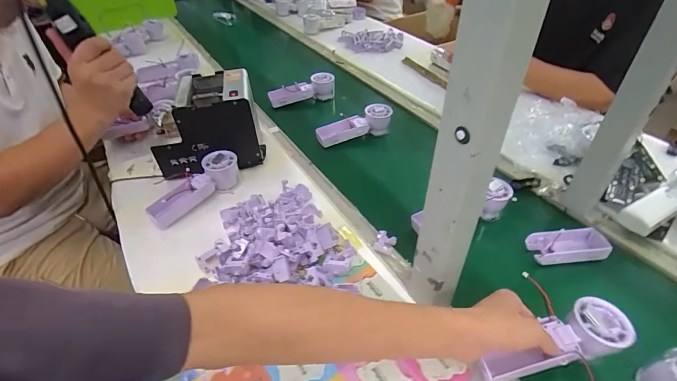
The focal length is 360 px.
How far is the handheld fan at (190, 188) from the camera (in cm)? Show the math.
Endpoints: (146, 213), (237, 157)
Real size ≈ 18.6 cm
Apparent size = √((237 − 146)² + (213 − 157)²) = 107 px
Depth = focal length × real size / apparent size = 360 × 18.6 / 107 = 62.6 cm
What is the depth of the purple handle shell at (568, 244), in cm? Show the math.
Endpoints: (527, 250), (609, 241)
Real size ≈ 12.2 cm
Apparent size = √((609 − 527)² + (250 − 241)²) = 82 px
Depth = focal length × real size / apparent size = 360 × 12.2 / 82 = 53.6 cm
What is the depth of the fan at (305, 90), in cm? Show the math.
Endpoints: (267, 94), (335, 83)
Real size ≈ 17.5 cm
Apparent size = √((335 − 267)² + (94 − 83)²) = 69 px
Depth = focal length × real size / apparent size = 360 × 17.5 / 69 = 91.3 cm
